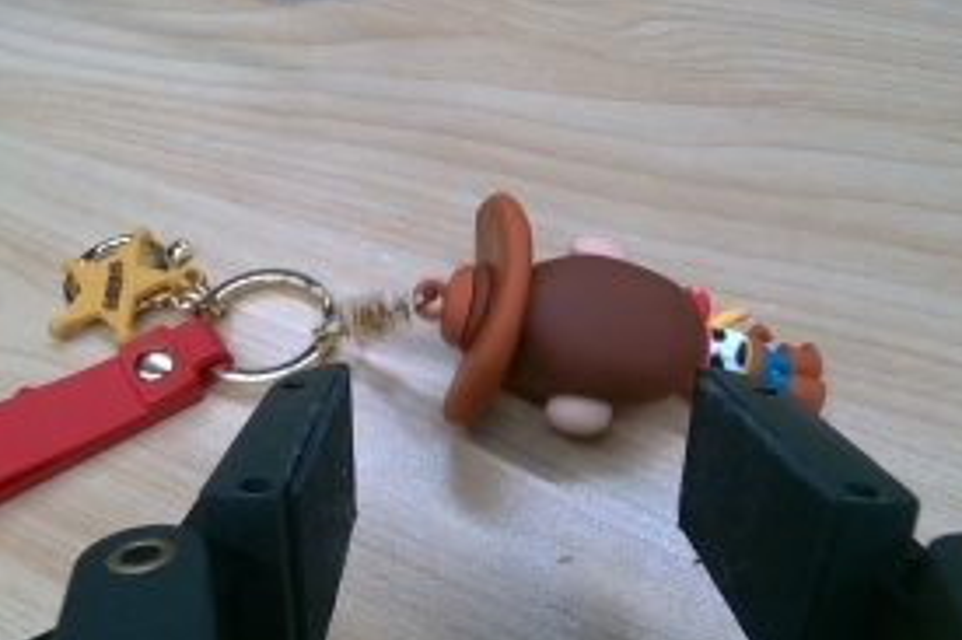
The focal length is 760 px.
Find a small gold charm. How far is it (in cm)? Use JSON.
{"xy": [120, 281], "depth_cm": 15.9}
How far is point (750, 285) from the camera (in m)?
0.160
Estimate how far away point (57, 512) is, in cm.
13.6
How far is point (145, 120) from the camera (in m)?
0.196
